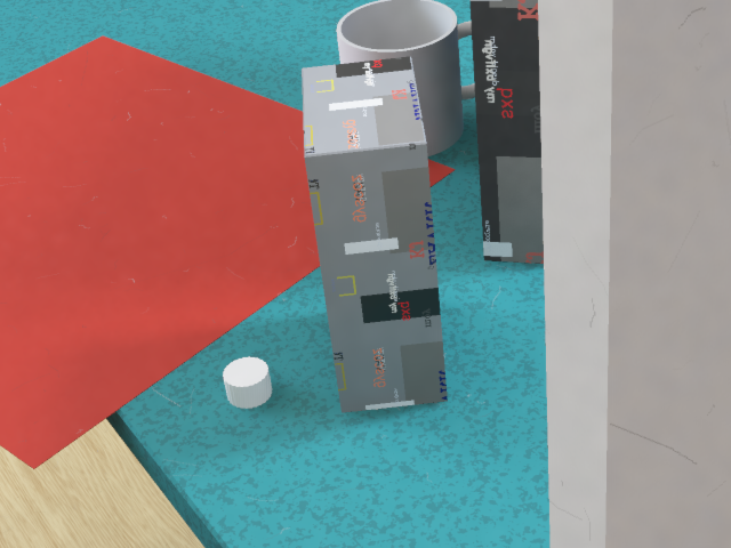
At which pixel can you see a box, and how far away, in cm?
[375,232], 66.9 cm

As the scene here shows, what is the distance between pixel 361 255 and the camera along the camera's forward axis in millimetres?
676

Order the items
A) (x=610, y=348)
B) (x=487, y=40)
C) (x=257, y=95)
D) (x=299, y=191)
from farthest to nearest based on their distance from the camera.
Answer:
(x=257, y=95) > (x=299, y=191) > (x=487, y=40) > (x=610, y=348)

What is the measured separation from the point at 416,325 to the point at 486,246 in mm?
144

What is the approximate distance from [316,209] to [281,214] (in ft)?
0.817

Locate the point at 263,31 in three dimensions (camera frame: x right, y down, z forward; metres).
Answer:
(-0.087, -0.206, 1.136)

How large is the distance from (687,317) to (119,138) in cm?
78.3

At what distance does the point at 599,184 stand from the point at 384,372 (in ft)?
1.584

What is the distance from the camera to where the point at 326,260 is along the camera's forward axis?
67.7 cm

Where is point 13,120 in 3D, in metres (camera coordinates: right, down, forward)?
(-0.275, -0.120, 1.049)

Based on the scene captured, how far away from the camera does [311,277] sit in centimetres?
84.4

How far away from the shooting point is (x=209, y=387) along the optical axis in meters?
0.768

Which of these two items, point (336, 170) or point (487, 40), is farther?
point (487, 40)

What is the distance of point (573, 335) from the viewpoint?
0.905 feet

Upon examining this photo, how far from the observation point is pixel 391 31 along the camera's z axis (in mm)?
975

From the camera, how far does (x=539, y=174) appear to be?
792mm

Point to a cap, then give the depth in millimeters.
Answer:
[247,383], 743 millimeters

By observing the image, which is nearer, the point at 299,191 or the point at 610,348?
the point at 610,348

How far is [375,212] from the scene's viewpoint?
662 millimetres
